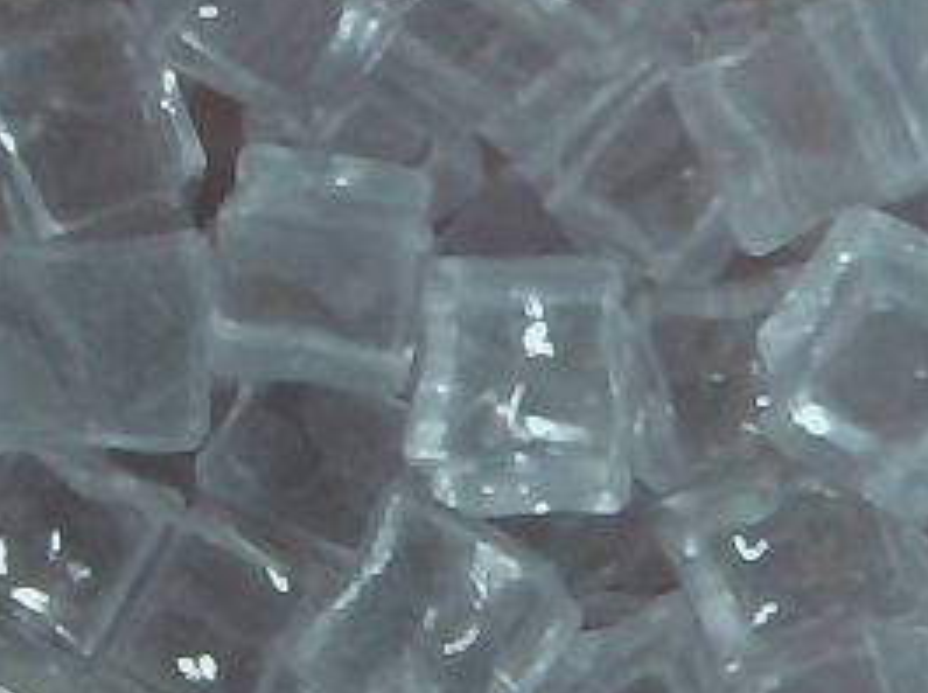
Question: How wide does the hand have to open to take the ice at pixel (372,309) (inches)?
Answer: 0.9 inches.

